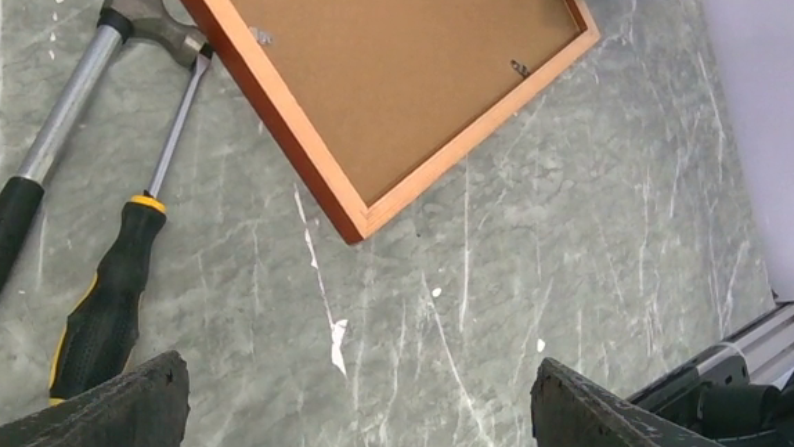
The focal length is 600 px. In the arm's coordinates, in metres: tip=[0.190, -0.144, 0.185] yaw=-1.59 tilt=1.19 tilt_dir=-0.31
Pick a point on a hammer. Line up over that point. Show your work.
Hammer: at (134, 15)
Going straight down, the gripper lands at: (159, 390)
Offset right in the picture ≈ -0.035 m
Offset up in the picture ≈ 0.177 m
Picture right, in the arm's axes = (cos(yaw), sin(yaw)) = (cos(-1.59), sin(-1.59)) = (-0.019, -1.000)
Picture up, in the arm's axes = (-sin(yaw), cos(yaw)) = (1.000, -0.019)
Move = offset right * picture right + offset up * picture up = -0.035 * (-0.019, -1.000) + 0.177 * (1.000, -0.019) = (0.178, 0.032) m
Goal = tip + move = (0.190, -0.144) + (0.178, 0.032) = (0.368, -0.112) m
Distance to move = sqrt(0.178^2 + 0.032^2) = 0.181 m
Already lined up (within 0.02 m)? 0.181 >= 0.02, so no
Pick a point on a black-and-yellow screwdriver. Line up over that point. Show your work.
Black-and-yellow screwdriver: at (98, 339)
Going straight down, the gripper lands at: (159, 390)
Offset right in the picture ≈ -0.035 m
Offset up in the picture ≈ 0.018 m
Picture right, in the arm's axes = (cos(yaw), sin(yaw)) = (cos(-1.59), sin(-1.59)) = (-0.019, -1.000)
Picture up, in the arm's axes = (-sin(yaw), cos(yaw)) = (1.000, -0.019)
Move = offset right * picture right + offset up * picture up = -0.035 * (-0.019, -1.000) + 0.018 * (1.000, -0.019) = (0.019, 0.035) m
Goal = tip + move = (0.190, -0.144) + (0.019, 0.035) = (0.209, -0.109) m
Distance to move = sqrt(0.019^2 + 0.035^2) = 0.040 m
Already lined up (within 0.02 m)? 0.040 >= 0.02, so no
